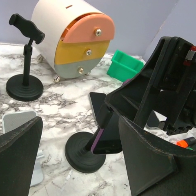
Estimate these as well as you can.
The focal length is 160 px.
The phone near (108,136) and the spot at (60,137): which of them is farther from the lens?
Looks like the spot at (60,137).
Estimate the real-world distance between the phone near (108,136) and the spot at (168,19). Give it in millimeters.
Approximately 853 mm.
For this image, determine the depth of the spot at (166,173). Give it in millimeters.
62 mm, roughly.
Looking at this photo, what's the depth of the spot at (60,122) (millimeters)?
Close to 462 mm.
